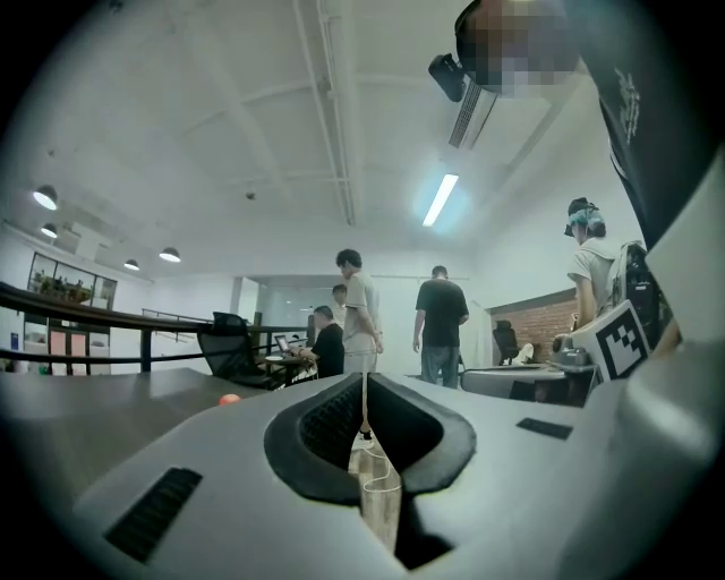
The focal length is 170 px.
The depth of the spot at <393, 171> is 2.4 meters.
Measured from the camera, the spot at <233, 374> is 0.9 meters away.
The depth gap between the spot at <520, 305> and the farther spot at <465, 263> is 1.2 meters.
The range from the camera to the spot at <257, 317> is 3.4 meters.
